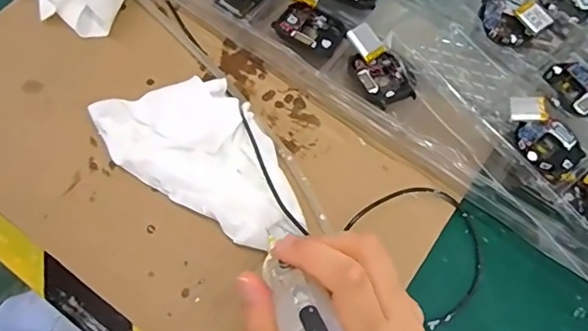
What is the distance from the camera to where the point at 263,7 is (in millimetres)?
393

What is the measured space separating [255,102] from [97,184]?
5.00 inches

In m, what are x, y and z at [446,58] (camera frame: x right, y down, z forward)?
(0.109, -0.077, 0.366)

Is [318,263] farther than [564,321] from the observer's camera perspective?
No

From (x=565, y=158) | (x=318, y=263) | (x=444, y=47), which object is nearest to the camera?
(x=318, y=263)

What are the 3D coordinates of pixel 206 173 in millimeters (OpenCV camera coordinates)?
(-58, 5, 342)

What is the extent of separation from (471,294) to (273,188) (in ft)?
0.49

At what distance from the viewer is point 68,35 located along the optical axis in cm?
39.3

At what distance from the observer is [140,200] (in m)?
0.35

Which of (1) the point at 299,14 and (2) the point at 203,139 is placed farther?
(1) the point at 299,14

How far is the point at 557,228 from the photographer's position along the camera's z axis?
328mm

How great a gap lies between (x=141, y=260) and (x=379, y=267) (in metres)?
0.17

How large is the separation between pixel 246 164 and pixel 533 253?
209 mm

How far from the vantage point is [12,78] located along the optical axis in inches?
15.07

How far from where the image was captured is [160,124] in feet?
1.15

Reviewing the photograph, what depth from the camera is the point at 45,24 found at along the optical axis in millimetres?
395

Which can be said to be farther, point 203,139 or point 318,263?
point 203,139

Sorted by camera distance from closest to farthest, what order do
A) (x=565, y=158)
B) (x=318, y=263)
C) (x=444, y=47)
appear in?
(x=318, y=263) < (x=565, y=158) < (x=444, y=47)

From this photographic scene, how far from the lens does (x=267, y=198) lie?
33.4 centimetres

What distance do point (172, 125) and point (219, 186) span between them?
0.179ft

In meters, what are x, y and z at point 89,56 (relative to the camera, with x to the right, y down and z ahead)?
(-0.157, -0.084, 0.391)

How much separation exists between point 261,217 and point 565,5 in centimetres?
28.3

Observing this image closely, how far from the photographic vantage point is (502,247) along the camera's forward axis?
35.6 centimetres
